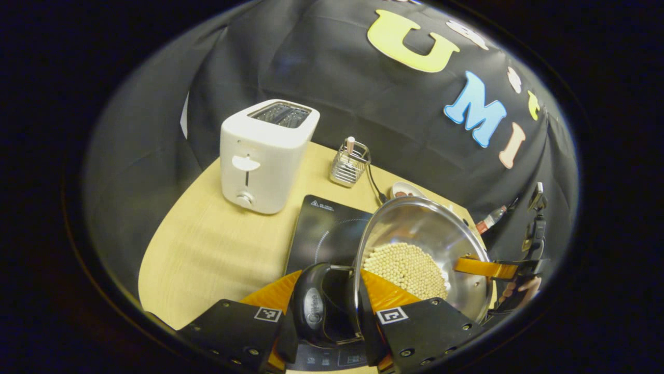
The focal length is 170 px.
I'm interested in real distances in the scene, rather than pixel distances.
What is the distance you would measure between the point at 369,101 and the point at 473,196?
0.896 meters

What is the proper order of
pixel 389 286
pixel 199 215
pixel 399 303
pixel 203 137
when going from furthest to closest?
pixel 203 137 > pixel 199 215 > pixel 389 286 > pixel 399 303

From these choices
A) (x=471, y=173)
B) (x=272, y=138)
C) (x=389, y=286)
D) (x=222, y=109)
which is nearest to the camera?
(x=389, y=286)

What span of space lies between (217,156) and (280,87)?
0.437m

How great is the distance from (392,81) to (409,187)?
0.441 m

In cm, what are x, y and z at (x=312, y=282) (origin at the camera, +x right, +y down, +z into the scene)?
(-1.4, 7.3, 10.0)

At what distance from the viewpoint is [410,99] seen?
1.497 ft

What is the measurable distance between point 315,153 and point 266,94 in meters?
0.310

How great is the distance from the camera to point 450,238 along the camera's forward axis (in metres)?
0.235

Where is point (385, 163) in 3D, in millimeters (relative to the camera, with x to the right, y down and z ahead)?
(221, -129, 658)

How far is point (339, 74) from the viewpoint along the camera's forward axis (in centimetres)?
40.9

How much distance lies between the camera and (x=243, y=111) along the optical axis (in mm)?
233

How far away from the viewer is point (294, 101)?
1.582 feet

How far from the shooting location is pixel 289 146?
0.209 m

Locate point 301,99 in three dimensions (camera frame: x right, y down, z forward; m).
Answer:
(-0.104, -0.353, 0.478)

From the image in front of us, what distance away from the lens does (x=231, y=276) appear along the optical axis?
184mm

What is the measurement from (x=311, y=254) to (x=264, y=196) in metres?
0.132

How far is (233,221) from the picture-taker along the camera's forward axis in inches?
10.15

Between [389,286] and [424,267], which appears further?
[424,267]

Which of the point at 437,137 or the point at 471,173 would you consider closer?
the point at 437,137

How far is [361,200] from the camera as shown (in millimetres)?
452

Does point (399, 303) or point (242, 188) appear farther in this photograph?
point (242, 188)

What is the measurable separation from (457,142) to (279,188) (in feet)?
2.413
